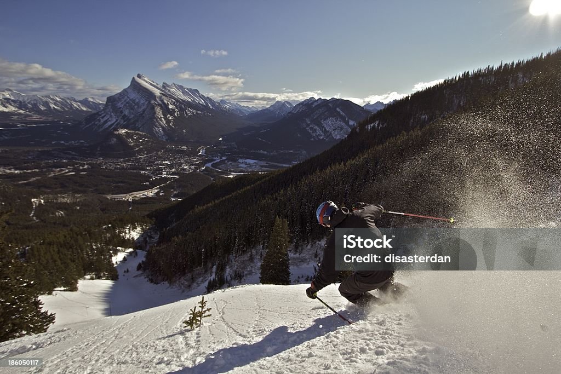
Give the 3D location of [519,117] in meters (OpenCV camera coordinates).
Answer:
(65.30, -19.04, 71.75)

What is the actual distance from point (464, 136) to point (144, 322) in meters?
78.8

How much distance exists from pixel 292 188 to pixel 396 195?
94.5 ft

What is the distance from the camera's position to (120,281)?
191 ft

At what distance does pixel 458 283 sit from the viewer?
6594 millimetres

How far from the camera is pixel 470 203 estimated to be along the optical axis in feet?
54.3

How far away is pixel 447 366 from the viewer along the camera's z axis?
13.7ft

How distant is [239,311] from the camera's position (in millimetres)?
10281

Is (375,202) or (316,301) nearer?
(316,301)

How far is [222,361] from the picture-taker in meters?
6.62

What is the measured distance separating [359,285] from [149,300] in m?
53.1

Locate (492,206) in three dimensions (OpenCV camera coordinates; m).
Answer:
(10.63, 0.99, 13.16)

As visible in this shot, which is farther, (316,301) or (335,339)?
(316,301)

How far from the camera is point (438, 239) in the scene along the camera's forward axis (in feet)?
31.0

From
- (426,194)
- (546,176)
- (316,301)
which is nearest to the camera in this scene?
(316,301)

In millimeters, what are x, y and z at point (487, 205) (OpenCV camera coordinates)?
(11384, 1025, 14430)

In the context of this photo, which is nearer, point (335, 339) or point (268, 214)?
point (335, 339)

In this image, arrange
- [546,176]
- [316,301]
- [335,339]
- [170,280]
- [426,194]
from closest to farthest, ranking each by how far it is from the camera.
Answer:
1. [335,339]
2. [316,301]
3. [546,176]
4. [426,194]
5. [170,280]

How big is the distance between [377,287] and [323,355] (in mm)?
2232

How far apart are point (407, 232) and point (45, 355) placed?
13.5m

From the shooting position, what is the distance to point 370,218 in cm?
668

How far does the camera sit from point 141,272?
68.2 m

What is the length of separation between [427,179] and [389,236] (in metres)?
52.9
